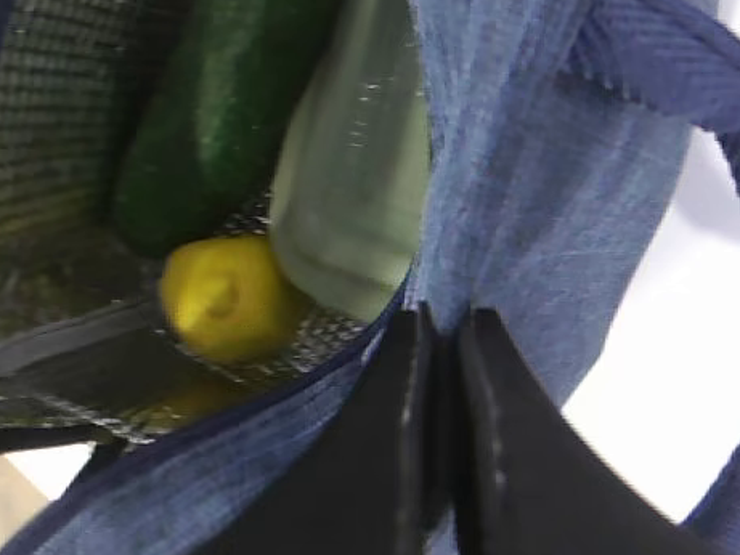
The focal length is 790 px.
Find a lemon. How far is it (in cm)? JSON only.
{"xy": [223, 299], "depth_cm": 21.5}
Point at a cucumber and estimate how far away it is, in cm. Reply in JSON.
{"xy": [244, 34], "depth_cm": 19.6}
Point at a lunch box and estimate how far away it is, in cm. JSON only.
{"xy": [352, 162], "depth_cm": 21.0}
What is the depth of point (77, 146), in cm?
21.5
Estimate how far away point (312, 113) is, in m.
0.212
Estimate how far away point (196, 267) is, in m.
0.217
